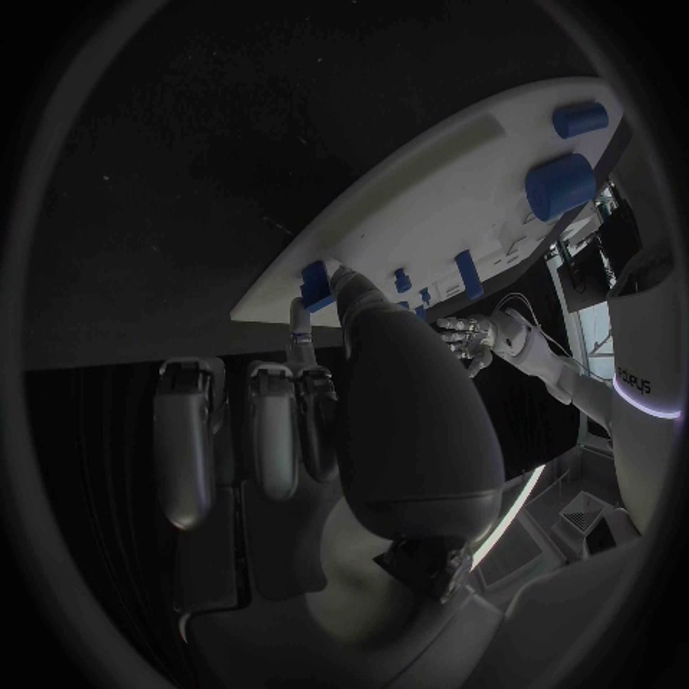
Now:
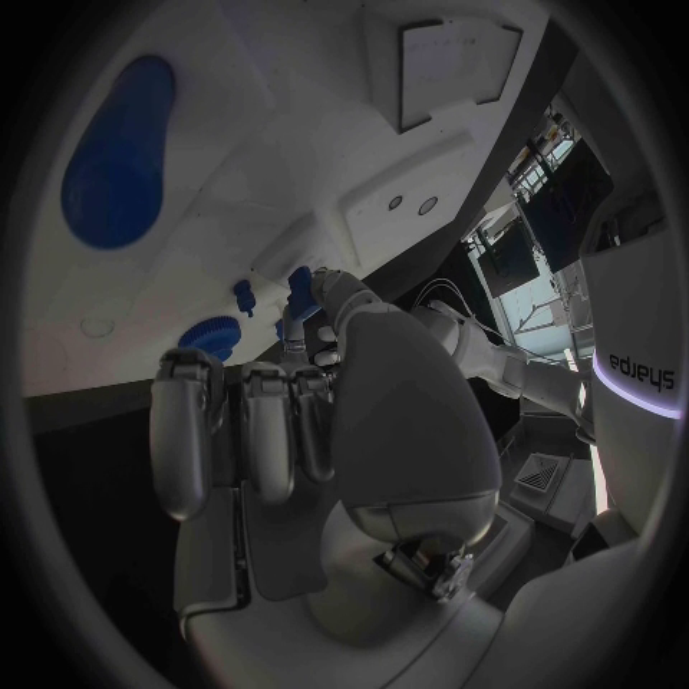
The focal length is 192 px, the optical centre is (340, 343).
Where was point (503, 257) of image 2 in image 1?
[581, 271]
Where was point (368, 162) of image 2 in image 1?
[490, 252]
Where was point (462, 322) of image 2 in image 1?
[530, 329]
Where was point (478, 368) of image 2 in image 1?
[538, 369]
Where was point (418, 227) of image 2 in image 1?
[505, 267]
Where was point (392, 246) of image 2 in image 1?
[489, 275]
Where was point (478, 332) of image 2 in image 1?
[541, 340]
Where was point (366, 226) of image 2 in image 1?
[482, 271]
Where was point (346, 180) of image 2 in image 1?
[480, 258]
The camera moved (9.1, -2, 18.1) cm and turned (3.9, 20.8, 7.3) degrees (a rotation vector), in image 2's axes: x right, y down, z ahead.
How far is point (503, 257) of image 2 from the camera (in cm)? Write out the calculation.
In image 1: (581, 271)
Lens distortion: too large to triangulate
Estimated depth ≈ 110.9 cm
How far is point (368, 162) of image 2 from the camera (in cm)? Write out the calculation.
In image 1: (490, 252)
Lens distortion: too large to triangulate
Estimated depth ≈ 9.3 cm
